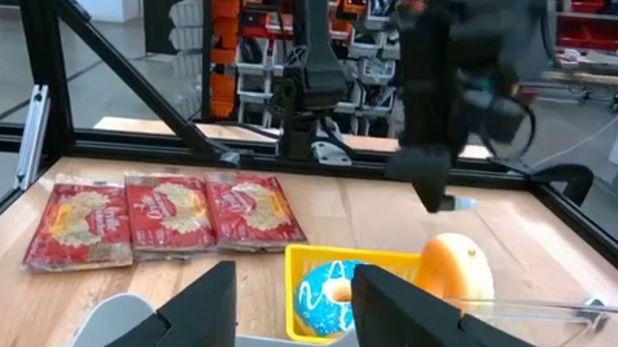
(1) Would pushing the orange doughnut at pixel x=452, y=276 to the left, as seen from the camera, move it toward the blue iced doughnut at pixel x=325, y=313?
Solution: yes
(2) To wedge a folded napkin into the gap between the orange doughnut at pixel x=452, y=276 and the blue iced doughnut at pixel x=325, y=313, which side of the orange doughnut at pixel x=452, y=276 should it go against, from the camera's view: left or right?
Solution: left
